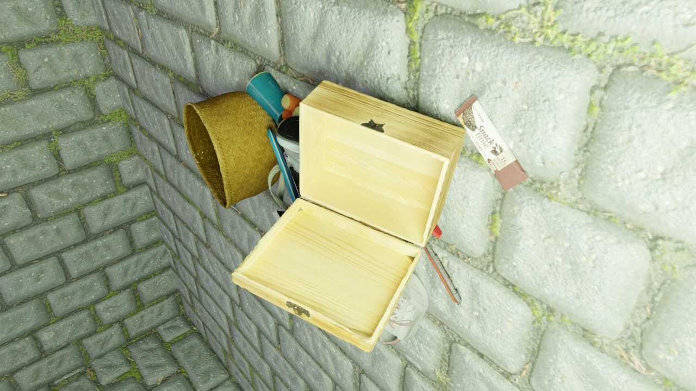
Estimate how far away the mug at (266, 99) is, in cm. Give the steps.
Edges: (247, 84), (281, 119)
Real size ≈ 12.6 cm
Size in the image = sqrt((281 - 247)^2 + (119 - 84)^2) = 49 px
Focal length ≈ 500 px
Depth = focal length * real size / size in the image = 500 * 12.6 / 49 = 128.6 cm
